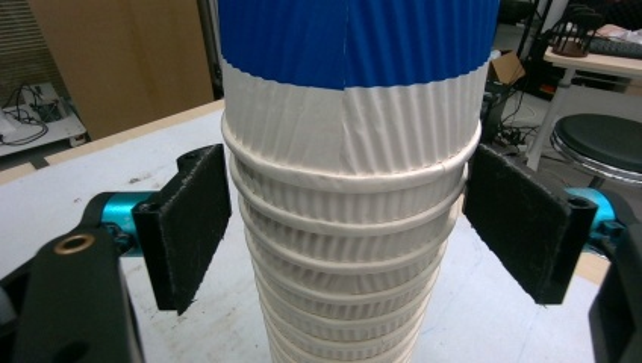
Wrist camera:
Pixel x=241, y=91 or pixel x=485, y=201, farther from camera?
Pixel x=485, y=201

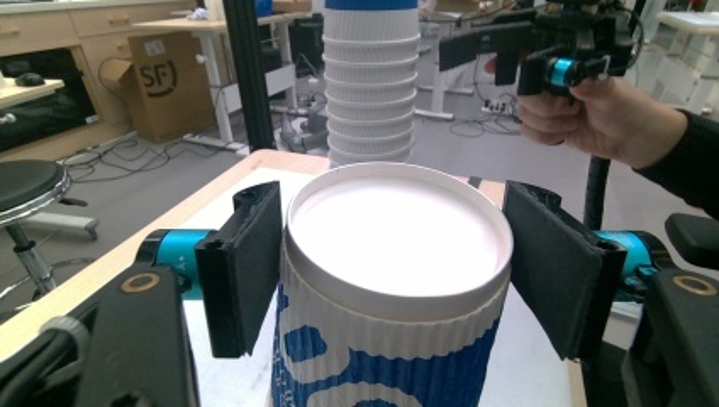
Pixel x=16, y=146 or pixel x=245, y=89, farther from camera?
Pixel x=16, y=146

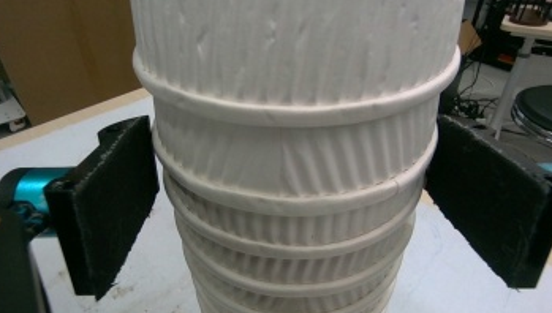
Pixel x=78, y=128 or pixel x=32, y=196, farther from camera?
Pixel x=78, y=128

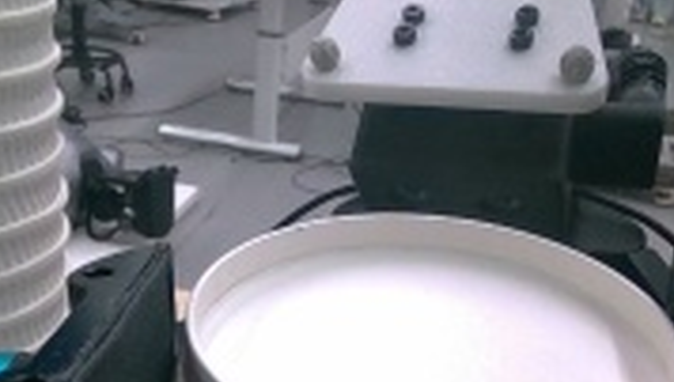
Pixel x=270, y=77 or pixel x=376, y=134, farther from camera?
Pixel x=270, y=77

